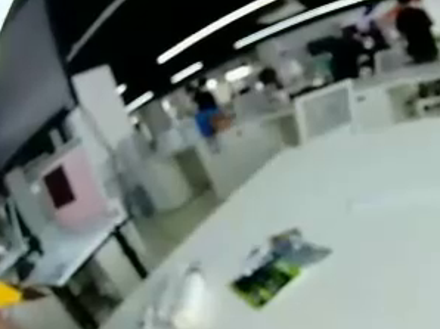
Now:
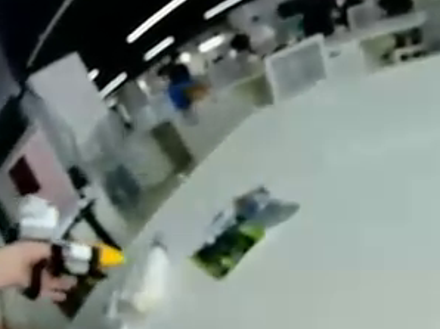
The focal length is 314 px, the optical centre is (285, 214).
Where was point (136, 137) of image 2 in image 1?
[158, 159]
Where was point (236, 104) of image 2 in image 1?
[261, 137]
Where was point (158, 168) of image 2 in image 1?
[177, 192]
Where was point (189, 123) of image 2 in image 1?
[213, 151]
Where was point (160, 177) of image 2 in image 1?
[178, 201]
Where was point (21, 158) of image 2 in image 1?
[59, 166]
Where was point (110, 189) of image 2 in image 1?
[126, 206]
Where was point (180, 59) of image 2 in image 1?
[207, 86]
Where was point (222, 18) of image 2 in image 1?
[251, 49]
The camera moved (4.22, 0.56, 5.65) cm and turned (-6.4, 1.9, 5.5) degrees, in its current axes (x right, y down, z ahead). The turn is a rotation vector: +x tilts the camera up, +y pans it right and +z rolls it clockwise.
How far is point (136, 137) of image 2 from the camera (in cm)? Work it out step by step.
Same point in image 1: (158, 159)
Lens distortion: too large to triangulate
Estimated depth ≈ 352.3 cm
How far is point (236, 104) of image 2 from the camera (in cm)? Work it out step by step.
Same point in image 1: (261, 137)
Lens distortion: too large to triangulate
Estimated depth ≈ 269.8 cm
